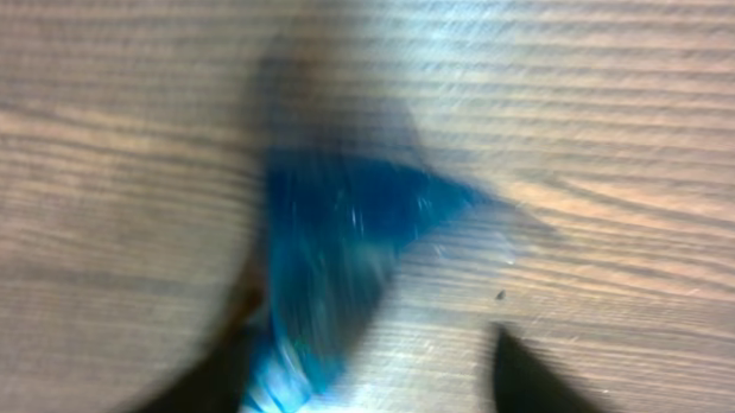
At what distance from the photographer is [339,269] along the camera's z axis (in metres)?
0.178

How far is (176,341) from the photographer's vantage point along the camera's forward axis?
0.625 feet

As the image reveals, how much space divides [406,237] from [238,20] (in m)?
0.110

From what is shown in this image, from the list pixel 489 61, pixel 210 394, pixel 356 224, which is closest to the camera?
pixel 210 394

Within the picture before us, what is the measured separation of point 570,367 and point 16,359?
287mm

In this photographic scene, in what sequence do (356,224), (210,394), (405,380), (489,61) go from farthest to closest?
(405,380) > (356,224) > (489,61) > (210,394)

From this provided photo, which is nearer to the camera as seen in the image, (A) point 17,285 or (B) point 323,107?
(B) point 323,107

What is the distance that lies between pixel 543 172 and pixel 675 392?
16.2 cm

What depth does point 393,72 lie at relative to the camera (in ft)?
0.490

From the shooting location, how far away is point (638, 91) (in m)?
0.156

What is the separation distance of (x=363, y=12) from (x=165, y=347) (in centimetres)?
18.1

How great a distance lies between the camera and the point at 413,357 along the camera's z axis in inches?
7.85

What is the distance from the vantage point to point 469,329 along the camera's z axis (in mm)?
195

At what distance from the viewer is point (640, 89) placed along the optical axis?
0.155 meters

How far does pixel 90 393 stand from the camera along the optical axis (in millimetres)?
201

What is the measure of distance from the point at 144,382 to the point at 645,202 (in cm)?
26.2

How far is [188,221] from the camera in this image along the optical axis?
16.8 centimetres

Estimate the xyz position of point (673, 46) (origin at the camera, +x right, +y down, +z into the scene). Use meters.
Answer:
(0.120, -0.062, 0.150)

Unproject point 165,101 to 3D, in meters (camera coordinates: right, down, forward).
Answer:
(-0.079, -0.041, 0.149)

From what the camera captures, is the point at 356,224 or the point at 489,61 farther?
the point at 356,224

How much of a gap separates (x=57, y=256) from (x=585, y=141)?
238mm

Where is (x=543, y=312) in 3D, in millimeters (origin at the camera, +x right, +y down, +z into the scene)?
(88, 53, 193)
